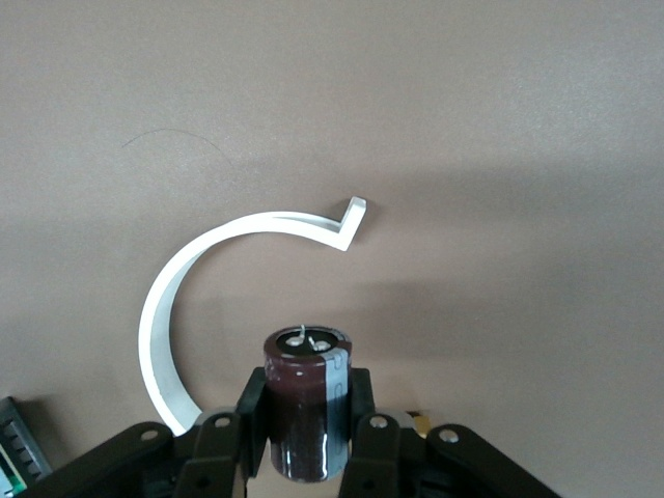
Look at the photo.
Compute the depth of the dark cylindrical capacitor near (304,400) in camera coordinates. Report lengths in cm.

13.1cm

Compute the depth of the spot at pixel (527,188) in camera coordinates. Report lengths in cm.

22.8cm

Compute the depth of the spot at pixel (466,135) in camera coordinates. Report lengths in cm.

22.4cm

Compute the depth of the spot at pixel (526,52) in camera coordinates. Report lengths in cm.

21.4cm

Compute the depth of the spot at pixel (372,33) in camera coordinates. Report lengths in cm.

21.5cm

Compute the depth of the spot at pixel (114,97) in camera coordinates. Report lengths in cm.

22.6cm

